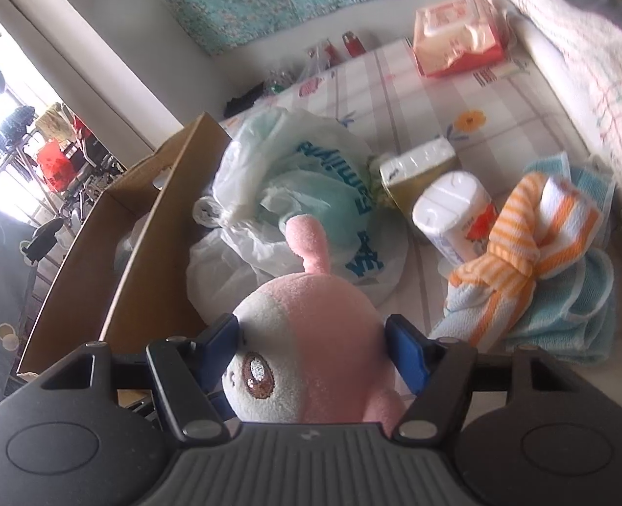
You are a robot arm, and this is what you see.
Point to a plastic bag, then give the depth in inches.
[335, 183], 11.6 inches
